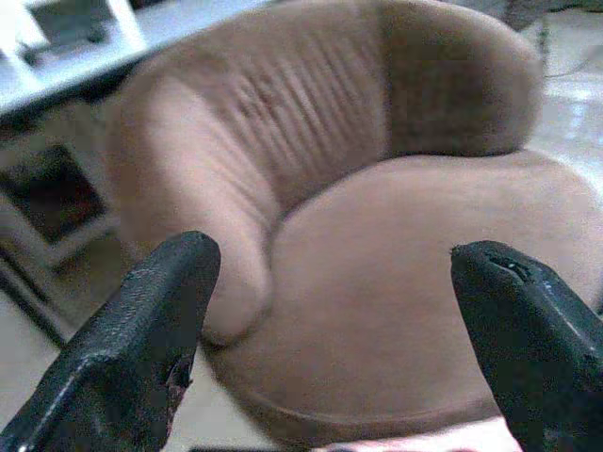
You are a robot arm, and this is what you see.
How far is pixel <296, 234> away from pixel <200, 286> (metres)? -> 0.67 m
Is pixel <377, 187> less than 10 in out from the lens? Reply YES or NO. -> NO
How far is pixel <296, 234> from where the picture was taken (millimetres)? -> 757 mm
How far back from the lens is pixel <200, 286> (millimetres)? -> 90 mm
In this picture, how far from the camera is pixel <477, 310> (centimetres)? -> 9 cm
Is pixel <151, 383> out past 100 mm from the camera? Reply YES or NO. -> NO
